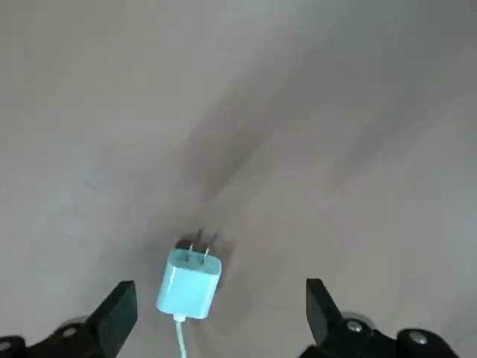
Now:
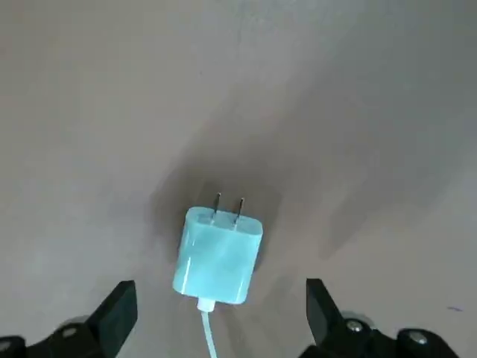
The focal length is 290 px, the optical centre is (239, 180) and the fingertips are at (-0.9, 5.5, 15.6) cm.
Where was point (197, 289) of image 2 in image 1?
[173, 309]
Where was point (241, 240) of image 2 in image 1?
[205, 278]
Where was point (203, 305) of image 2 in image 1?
[177, 319]
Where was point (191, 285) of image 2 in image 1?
[169, 305]
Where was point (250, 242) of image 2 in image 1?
[211, 279]
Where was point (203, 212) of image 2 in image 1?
[180, 255]
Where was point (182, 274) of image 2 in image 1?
[164, 296]
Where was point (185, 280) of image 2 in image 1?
[166, 303]
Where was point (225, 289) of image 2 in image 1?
[193, 309]
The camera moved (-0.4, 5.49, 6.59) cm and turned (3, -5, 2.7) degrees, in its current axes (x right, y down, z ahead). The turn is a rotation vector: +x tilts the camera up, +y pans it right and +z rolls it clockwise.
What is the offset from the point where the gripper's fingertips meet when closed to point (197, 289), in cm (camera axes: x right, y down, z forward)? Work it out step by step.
Same point in image 1: (173, 309)
Lens distortion: small
With the camera's turn undone = (173, 309) rotated by (-3, 5, -2.7) degrees = (204, 328)
Disparity in y = 328 - 289 = 39 px
Pixels from centre = 328 - 180 = 148 px
Depth = (focal length * move down - pixels from centre * move ahead) / disparity = (290 * 5.49 - 148 * 6.59) / 39 = (1592.1 - 975.32) / 39 = 616.78 / 39 = 15.8 cm
Right of the camera = (x - centre x) * depth / focal length = (197 - 239) * 15.8 / 290 = -2.3 cm
Down from the camera = (y - centre y) * depth / focal length = (289 - 180) * 15.8 / 290 = 5.9 cm
From the fingertips = (right, down, depth) - fingertips = (-2.3, 5.9, 15.8) - (-0.9, 5.5, 15.6) = (-1.4, 0.4, 0.2) cm
Would the fingertips close on that exact spot? yes
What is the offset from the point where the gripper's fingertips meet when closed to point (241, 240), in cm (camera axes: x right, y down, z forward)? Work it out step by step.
Same point in image 1: (205, 278)
Lens distortion: small
With the camera's turn undone = (205, 278) rotated by (-3, 5, -2.7) degrees = (235, 296)
Disparity in y = 296 - 240 = 56 px
Pixels from centre = 296 - 180 = 116 px
Depth = (focal length * move down - pixels from centre * move ahead) / disparity = (290 * 5.49 - 116 * 6.59) / 56 = (1592.1 - 764.44) / 56 = 827.66 / 56 = 14.8 cm
Right of the camera = (x - centre x) * depth / focal length = (241 - 239) * 14.8 / 290 = 0.1 cm
Down from the camera = (y - centre y) * depth / focal length = (240 - 180) * 14.8 / 290 = 3.1 cm
From the fingertips = (right, down, depth) - fingertips = (0.1, 3.1, 14.8) - (-0.9, 5.5, 15.6) = (1.0, -2.4, -0.8) cm
Would the fingertips close on that exact spot? no
